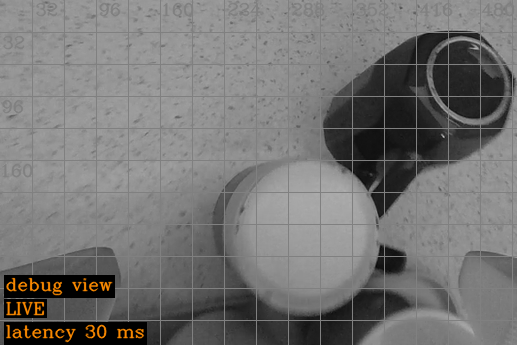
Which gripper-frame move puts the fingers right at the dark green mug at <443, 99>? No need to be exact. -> 75 millimeters right, then 16 millimeters up, then 92 millimeters forward
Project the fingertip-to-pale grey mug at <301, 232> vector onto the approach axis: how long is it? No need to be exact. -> about 49 millimeters
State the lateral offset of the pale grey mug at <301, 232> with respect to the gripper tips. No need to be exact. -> 6 millimeters right
